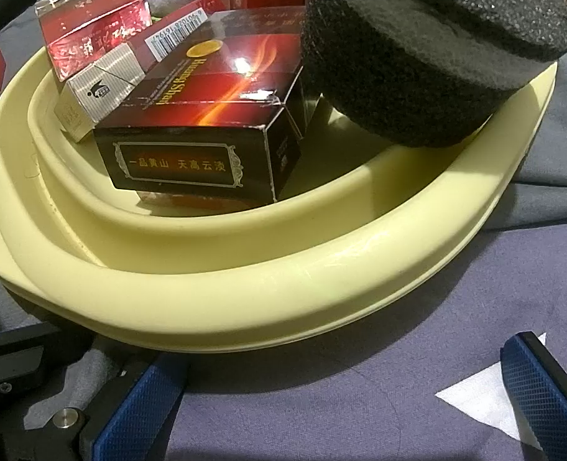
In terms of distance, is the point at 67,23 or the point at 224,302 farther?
the point at 67,23

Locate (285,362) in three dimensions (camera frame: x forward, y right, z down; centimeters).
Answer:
(11.0, 0.0, 3.9)

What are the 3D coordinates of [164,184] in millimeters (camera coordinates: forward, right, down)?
(112, -36, -13)

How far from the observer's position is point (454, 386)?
9.9 cm

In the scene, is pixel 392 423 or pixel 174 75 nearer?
pixel 392 423

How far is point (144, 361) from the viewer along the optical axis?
94 mm

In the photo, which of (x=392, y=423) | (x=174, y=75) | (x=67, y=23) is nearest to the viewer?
(x=392, y=423)

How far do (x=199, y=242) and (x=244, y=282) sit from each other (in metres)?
0.03

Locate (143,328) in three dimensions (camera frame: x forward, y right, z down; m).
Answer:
(0.073, -0.028, 0.019)

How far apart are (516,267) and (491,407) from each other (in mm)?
51

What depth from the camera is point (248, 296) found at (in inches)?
2.79

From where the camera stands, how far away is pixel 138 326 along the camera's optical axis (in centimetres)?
7.3

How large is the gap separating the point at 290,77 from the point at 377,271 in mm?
64

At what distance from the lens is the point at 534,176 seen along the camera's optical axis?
0.420ft

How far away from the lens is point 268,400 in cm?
10.4

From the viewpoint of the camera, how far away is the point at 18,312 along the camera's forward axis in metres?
0.13

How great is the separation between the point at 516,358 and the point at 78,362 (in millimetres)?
136

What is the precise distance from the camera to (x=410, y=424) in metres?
0.10

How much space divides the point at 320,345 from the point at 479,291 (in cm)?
5.5

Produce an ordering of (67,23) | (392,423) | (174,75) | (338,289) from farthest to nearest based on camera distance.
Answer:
(67,23) > (174,75) > (392,423) > (338,289)

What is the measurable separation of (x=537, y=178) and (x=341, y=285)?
0.358 feet

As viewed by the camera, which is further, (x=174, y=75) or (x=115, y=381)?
(x=174, y=75)

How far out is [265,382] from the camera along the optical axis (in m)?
0.11
